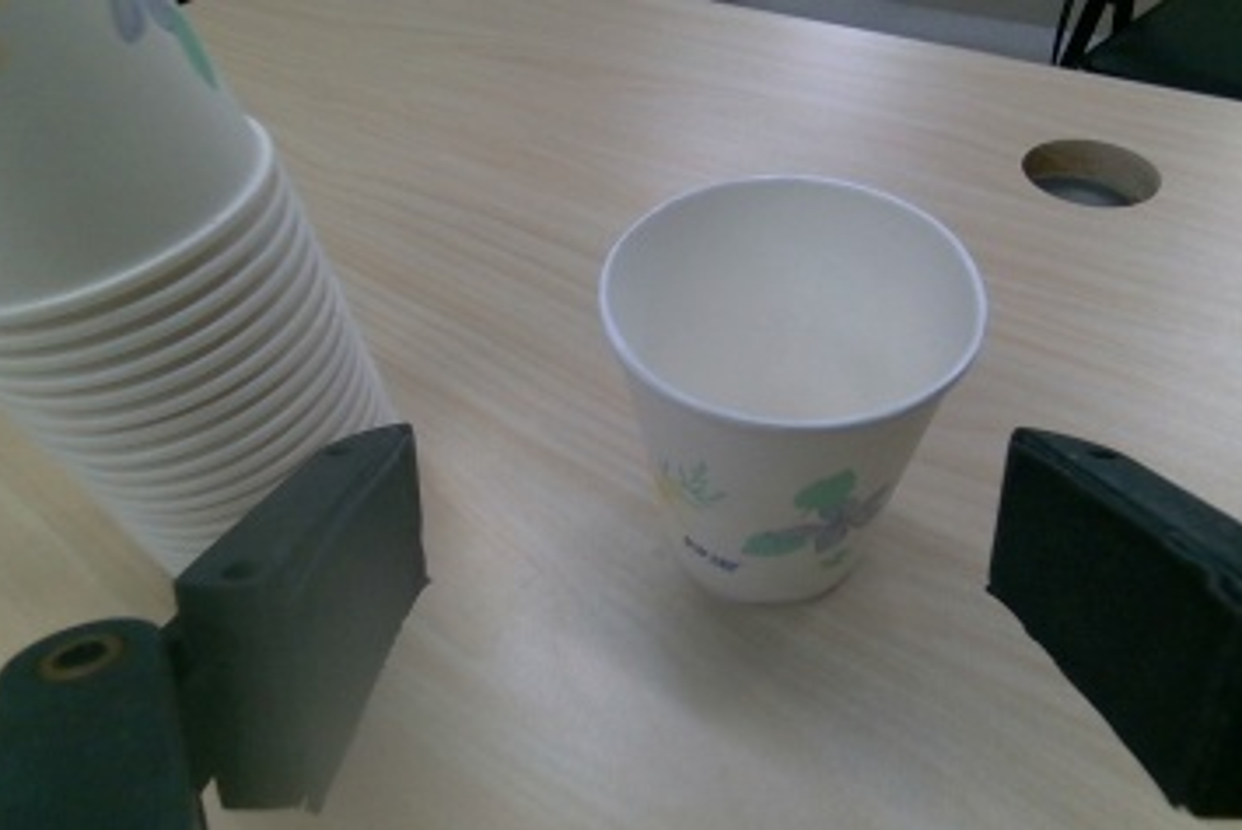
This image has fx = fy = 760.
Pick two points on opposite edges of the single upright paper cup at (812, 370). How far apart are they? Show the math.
True size ≈ 8.3 cm
Opposite edges: (751, 179), (865, 532)
Apparent size = √((865 - 751)² + (532 - 179)²) = 371 px
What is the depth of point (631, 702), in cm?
17.4
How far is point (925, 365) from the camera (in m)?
0.169
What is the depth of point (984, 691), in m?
0.170
